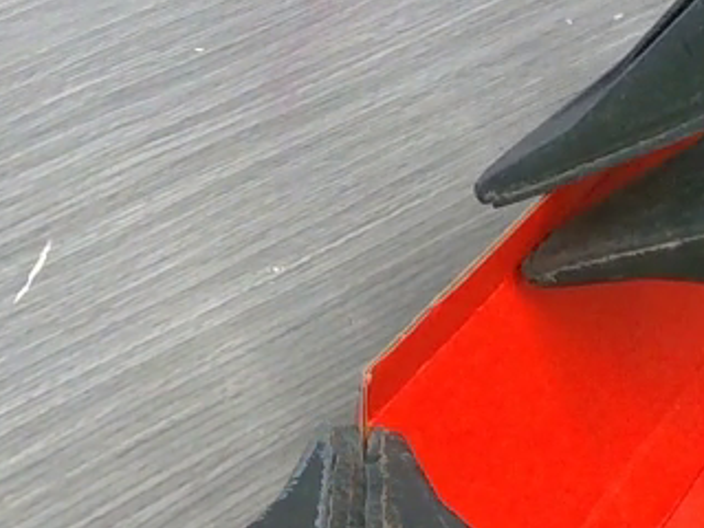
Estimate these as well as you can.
Seen from the camera, point (x=256, y=322) lies at a depth of 30 centimetres.
In camera coordinates, point (x=155, y=58) has a depth of 35 centimetres.
The picture puts point (x=295, y=115) at a depth of 34 centimetres.
The distance between the lens and point (x=674, y=185) is 17 centimetres.
Point (x=80, y=432) has a depth from the camera of 28 centimetres.
Point (x=636, y=306) has a depth from the camera of 22 centimetres.
